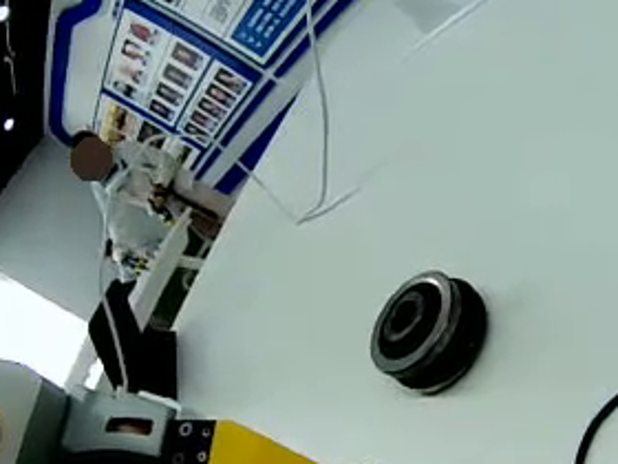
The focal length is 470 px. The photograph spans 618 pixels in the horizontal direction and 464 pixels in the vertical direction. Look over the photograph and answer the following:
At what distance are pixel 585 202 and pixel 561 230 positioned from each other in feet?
0.05

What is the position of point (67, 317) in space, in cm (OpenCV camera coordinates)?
(-218.8, 67.9, 377.7)

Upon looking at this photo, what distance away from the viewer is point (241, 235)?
2.045 ft

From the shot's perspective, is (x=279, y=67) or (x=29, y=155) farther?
(x=29, y=155)

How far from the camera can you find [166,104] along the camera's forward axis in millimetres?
3226

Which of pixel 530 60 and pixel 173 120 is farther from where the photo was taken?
pixel 173 120

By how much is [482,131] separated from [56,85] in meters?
3.99

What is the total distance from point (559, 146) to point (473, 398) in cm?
11.0

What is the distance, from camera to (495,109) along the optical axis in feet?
0.78

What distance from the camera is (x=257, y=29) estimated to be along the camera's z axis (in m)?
2.49

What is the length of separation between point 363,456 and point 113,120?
3.89m

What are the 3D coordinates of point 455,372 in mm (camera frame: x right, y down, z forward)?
(49, 46, 146)

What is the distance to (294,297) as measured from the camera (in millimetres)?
327

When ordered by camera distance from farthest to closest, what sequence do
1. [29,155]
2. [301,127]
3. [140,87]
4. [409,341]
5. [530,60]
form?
[29,155] > [140,87] > [301,127] > [530,60] > [409,341]

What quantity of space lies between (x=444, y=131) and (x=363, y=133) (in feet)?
0.49

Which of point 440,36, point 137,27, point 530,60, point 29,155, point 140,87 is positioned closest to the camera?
point 530,60

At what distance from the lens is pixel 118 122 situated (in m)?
3.56

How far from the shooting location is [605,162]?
14.5 centimetres

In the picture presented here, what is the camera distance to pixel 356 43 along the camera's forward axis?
75.8 centimetres

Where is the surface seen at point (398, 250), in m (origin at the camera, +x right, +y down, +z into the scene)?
(0.046, 0.009, 0.238)

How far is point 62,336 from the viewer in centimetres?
371.0

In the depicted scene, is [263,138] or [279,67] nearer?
[279,67]

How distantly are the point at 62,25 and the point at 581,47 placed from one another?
347.6 centimetres
